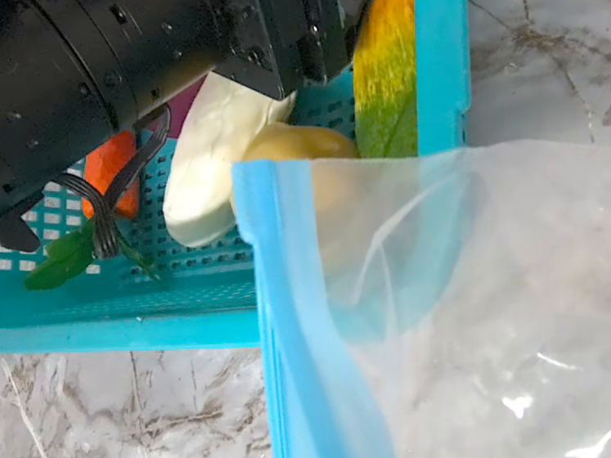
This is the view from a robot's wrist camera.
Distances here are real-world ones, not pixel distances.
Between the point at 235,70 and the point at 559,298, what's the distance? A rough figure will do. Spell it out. sixteen centimetres
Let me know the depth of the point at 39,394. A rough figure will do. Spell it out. forty-nine centimetres
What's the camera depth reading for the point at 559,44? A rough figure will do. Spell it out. twenty-four centimetres
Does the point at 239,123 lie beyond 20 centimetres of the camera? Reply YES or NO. YES
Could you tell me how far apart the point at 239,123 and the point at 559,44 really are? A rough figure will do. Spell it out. sixteen centimetres
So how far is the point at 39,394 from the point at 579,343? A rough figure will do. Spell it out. forty-four centimetres
